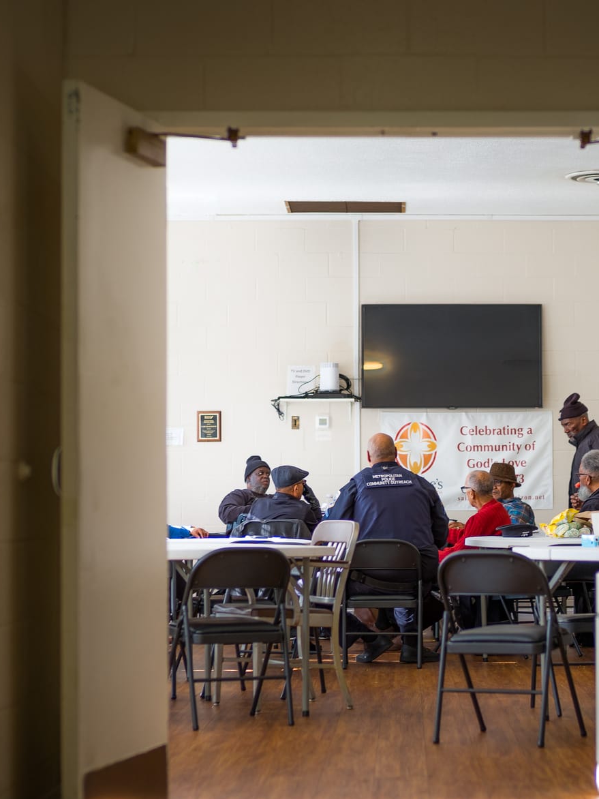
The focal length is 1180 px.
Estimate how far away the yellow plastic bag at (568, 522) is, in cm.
610.5
